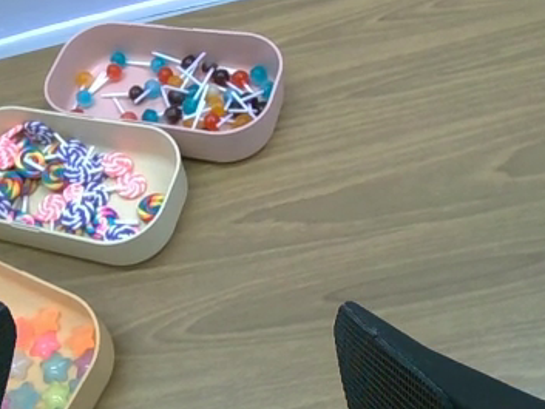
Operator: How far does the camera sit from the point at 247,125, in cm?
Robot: 44.0cm
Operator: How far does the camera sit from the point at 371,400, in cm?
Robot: 12.3cm
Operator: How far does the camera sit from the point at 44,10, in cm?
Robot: 57.4cm
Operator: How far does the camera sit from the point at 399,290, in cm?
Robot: 40.9cm
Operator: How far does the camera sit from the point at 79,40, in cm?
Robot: 50.8cm
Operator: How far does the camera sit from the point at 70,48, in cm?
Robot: 50.4cm
